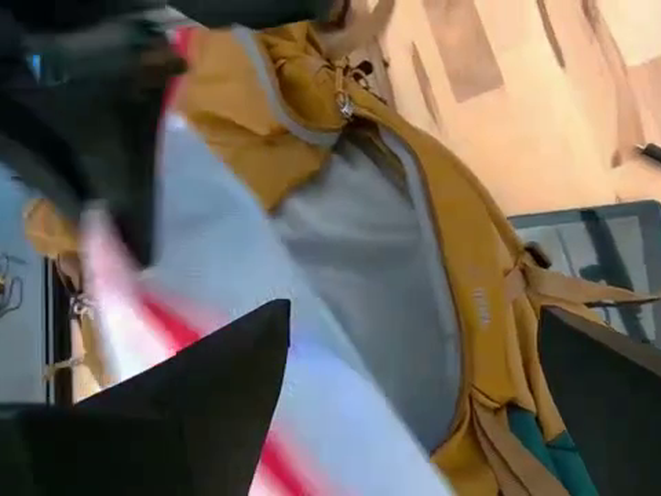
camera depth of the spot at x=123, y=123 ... 147 millimetres
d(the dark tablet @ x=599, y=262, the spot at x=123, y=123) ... 309 millimetres
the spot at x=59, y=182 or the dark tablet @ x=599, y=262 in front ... the spot at x=59, y=182
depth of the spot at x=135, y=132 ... 151 millimetres
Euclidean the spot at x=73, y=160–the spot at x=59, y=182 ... 9 millimetres
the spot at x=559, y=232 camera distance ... 322 millimetres
